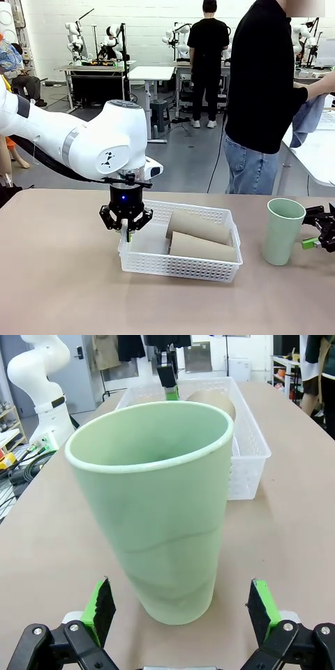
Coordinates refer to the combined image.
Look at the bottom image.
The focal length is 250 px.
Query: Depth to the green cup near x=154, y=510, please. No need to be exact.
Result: 4 inches
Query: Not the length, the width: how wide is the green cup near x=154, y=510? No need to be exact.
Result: 3 inches
